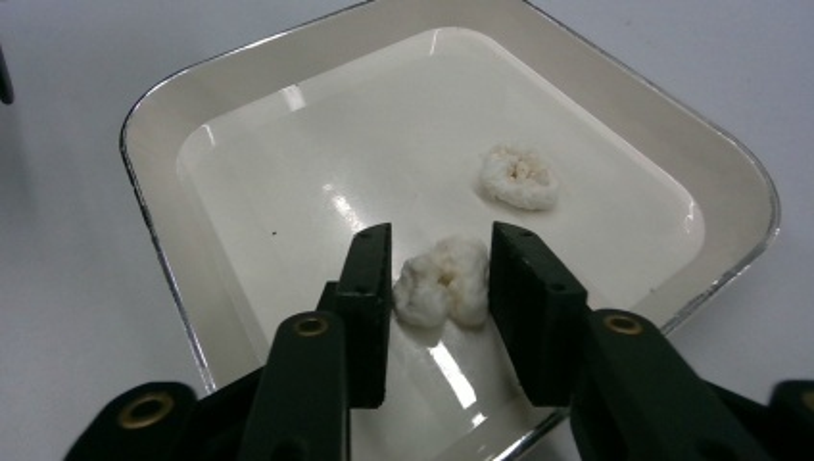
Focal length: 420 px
> Looking at the white puff at pixel (x=519, y=179), how wide is it? Answer in a sentence.
For the white puff at pixel (x=519, y=179), the width is 2.3 cm.
> the tray at pixel (x=317, y=137) or the white puff at pixel (x=519, y=179) nearer to camera
Answer in a sentence.
When the tray at pixel (x=317, y=137) and the white puff at pixel (x=519, y=179) are compared by distance to the camera, the closer is the white puff.
